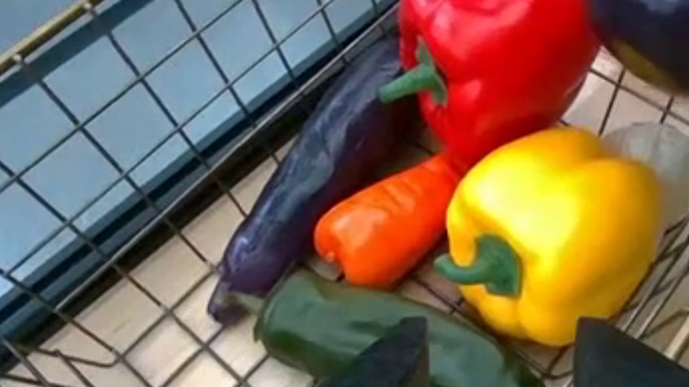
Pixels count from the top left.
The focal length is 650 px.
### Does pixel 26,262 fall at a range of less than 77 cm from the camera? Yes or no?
yes

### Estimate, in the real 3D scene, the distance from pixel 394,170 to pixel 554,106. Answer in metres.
Straight line: 0.085 m.

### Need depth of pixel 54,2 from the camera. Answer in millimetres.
Depth: 1532 mm.

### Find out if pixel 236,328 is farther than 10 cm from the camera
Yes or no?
yes

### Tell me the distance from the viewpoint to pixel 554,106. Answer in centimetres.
Its depth is about 25.4 cm.

